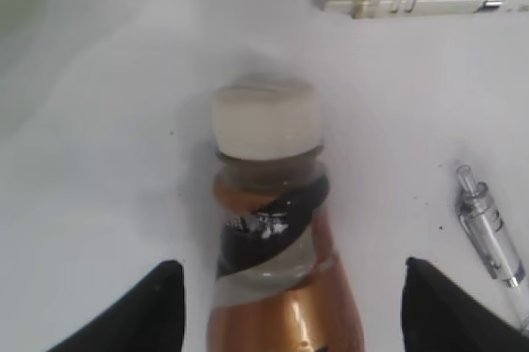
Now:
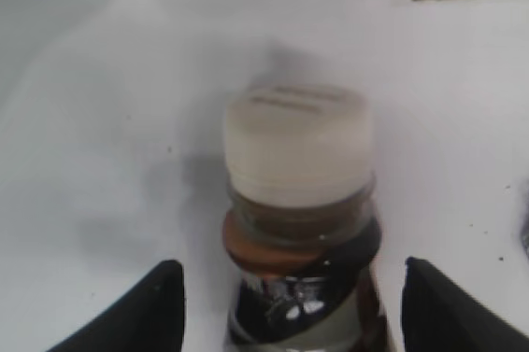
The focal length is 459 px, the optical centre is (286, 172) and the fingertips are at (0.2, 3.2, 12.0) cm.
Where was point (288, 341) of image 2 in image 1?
[262, 265]
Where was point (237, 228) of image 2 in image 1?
[223, 181]
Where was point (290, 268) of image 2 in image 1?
[261, 204]
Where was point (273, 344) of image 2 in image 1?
[251, 268]
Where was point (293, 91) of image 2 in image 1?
[260, 81]
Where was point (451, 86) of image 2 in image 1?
[386, 83]
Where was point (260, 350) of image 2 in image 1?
[241, 275]
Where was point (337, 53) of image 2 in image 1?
[297, 58]
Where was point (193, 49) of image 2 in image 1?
[188, 55]
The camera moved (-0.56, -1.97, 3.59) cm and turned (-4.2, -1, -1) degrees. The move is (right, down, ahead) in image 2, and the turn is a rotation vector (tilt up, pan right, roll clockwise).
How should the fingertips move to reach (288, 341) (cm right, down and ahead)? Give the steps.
In image 1: (262, 265)
Lens distortion: small
Corrected for the turn = (262, 265) rotated by (4.2, 1, 1) degrees = (269, 230)
Disparity in y = 230 - 341 = -111 px
Pixels from centre = 230 - 172 = 58 px
Depth = (focal length * move down - pixels from centre * move ahead) / disparity = (459 * (-1.97) - 58 * 3.59) / (-111) = (-904.23 - 208.22) / (-111) = -1112.45 / (-111) = 10.0 cm
Right of the camera = (x - centre x) * depth / focal length = (288 - 286) * 10.0 / 459 = 0.0 cm
Down from the camera = (y - centre y) * depth / focal length = (341 - 172) * 10.0 / 459 = 3.7 cm
From the fingertips = (right, down, depth) - fingertips = (0.0, 3.7, 10.0) - (0.2, 3.2, 12.0) = (-0.2, 0.5, -2.0) cm
Between the fingers? yes
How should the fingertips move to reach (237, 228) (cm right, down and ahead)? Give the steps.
In image 1: (223, 181)
Lens distortion: small
Corrected for the turn = (223, 181) rotated by (4.2, 1, 1) degrees = (231, 146)
Disparity in y = 146 - 228 = -82 px
Pixels from centre = 146 - 172 = -26 px
Depth = (focal length * move down - pixels from centre * move ahead) / disparity = (459 * (-1.97) - (-26) * 3.59) / (-82) = (-904.23 - (-93.34)) / (-82) = -810.89 / (-82) = 9.9 cm
Right of the camera = (x - centre x) * depth / focal length = (237 - 286) * 9.9 / 459 = -1.1 cm
Down from the camera = (y - centre y) * depth / focal length = (228 - 172) * 9.9 / 459 = 1.2 cm
From the fingertips = (right, down, depth) - fingertips = (-1.1, 1.2, 9.9) - (0.2, 3.2, 12.0) = (-1.3, -2.0, -2.1) cm
Between the fingers? no
